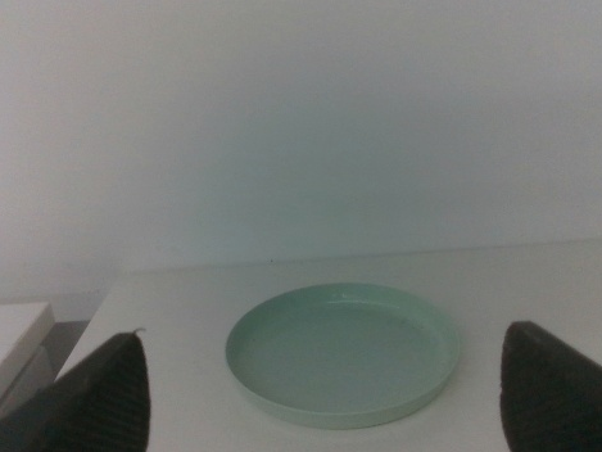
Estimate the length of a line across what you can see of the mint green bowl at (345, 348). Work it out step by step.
True span ≈ 18.1 cm
Edge pixels: (226, 356), (457, 356)
Span in the image = 457 - 226 = 231 px
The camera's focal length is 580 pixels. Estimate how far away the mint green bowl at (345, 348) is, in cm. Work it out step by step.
Depth = focal length * true span / span in the image = 580 * 18.1 / 231 = 45.4 cm
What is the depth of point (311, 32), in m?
0.56
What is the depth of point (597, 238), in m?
0.66
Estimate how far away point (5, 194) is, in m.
0.61
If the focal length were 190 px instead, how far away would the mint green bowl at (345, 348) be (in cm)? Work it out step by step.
Depth = focal length * true span / span in the image = 190 * 18.1 / 231 = 14.9 cm
